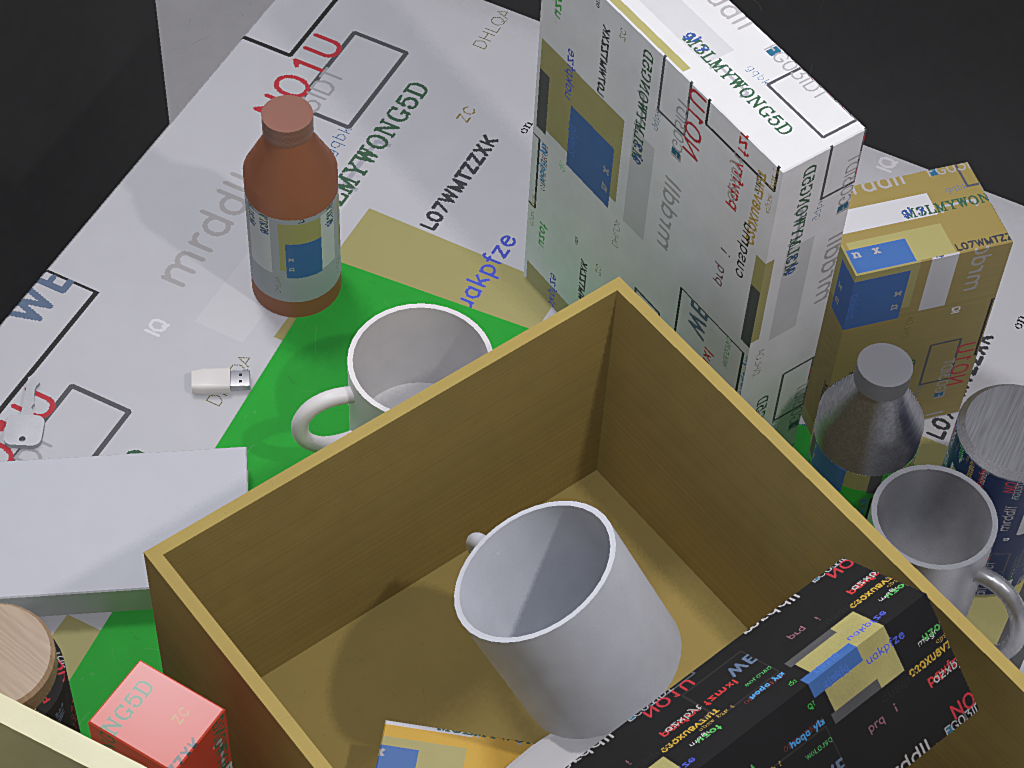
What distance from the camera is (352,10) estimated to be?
5.259 ft

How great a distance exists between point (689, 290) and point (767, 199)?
0.414ft

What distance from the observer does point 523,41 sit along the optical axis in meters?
1.59

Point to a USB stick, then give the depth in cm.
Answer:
[219, 381], 139.1 cm

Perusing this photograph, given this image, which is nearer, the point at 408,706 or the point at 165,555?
the point at 165,555

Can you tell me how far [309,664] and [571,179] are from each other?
1.044 ft

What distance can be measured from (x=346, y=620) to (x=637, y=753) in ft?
0.95

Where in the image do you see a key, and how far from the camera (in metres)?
[26,421], 1.373 metres

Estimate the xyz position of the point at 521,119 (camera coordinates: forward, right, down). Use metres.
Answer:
(1.545, 0.006, -0.178)

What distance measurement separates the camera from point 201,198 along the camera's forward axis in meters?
1.49

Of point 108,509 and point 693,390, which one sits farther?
point 108,509

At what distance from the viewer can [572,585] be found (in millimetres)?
1226

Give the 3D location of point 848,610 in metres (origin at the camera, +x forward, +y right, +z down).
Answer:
(1.072, 0.157, 0.105)

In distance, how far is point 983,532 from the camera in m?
1.25

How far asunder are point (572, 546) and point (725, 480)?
0.313 feet

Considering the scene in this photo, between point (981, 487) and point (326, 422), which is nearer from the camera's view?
point (981, 487)

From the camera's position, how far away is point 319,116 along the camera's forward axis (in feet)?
5.05

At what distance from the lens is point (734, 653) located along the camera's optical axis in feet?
3.55

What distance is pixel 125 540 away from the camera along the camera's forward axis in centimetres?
130.1
